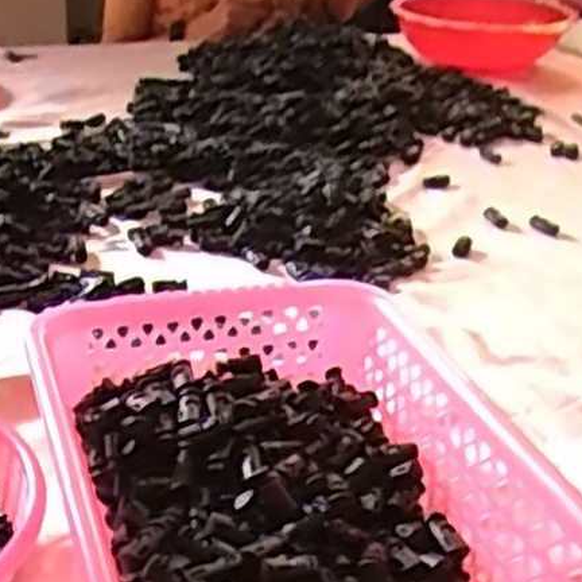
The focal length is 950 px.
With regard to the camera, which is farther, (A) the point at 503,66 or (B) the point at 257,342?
(A) the point at 503,66

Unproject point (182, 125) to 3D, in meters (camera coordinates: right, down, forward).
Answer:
(-0.115, -0.172, 1.003)

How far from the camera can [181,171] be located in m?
0.896

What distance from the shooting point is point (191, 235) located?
79.8 cm

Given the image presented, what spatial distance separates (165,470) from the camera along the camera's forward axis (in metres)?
0.460

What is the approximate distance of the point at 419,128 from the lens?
1.080 m

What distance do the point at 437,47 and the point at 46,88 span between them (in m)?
0.546

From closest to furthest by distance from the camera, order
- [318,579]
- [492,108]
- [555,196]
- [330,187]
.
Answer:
[318,579], [330,187], [555,196], [492,108]

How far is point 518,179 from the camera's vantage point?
3.300ft

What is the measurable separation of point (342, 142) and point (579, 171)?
0.838 feet

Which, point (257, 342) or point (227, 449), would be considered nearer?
point (227, 449)

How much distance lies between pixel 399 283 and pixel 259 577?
375 mm

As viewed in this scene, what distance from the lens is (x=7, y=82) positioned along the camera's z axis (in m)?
1.118

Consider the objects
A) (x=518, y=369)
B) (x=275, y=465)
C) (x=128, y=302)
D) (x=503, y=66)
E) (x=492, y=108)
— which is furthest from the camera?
(x=503, y=66)

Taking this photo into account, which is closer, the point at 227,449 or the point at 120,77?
the point at 227,449

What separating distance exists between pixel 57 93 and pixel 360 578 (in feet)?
2.666

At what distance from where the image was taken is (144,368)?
548mm

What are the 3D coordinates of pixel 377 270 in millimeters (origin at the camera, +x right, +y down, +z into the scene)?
(67, -15, 758)

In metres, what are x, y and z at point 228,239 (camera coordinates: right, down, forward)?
(-0.052, -0.042, 0.785)

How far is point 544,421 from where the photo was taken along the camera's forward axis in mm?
601

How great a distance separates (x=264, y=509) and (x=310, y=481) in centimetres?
3.4

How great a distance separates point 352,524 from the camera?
1.514ft

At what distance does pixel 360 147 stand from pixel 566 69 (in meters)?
0.579
